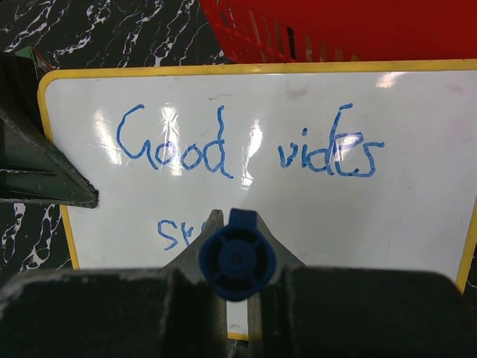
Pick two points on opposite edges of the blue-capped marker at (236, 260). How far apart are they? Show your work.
Actual size ≈ 1.7 cm
Edges: (222, 228), (252, 294)
Apparent size = √((252 - 222)² + (294 - 228)²) = 72 px
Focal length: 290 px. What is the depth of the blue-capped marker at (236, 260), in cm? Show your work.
Distance from the camera = focal length · actual size / apparent size = 290 · 1.7 / 72 = 6.8 cm
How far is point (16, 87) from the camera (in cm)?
21.1
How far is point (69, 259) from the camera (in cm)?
31.9
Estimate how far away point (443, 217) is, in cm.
18.0
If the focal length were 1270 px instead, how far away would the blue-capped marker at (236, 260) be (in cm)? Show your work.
Distance from the camera = focal length · actual size / apparent size = 1270 · 1.7 / 72 = 30.0 cm
